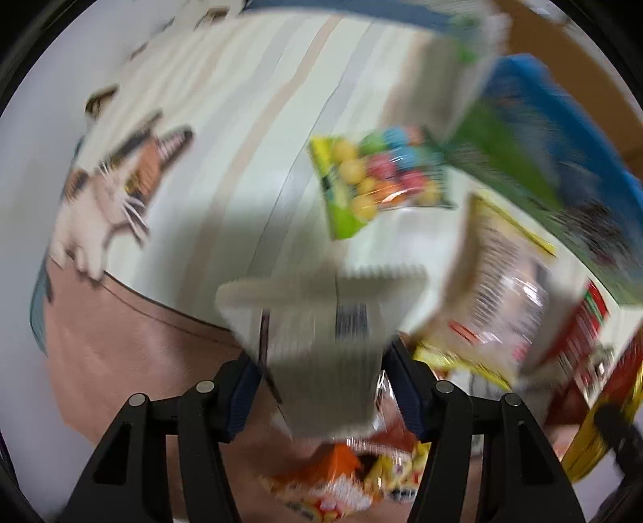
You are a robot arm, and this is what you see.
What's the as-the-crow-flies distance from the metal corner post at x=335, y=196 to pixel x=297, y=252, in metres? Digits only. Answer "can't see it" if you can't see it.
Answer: can't see it
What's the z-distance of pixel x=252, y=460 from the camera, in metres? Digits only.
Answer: 0.174
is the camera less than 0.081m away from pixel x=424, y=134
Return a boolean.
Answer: False
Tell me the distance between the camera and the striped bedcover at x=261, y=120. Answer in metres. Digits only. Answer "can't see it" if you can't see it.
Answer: 0.182
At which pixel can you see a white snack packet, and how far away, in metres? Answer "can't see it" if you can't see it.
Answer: x=321, y=342, 0.078m
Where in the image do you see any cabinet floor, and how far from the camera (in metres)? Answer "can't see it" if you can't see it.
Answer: can't see it
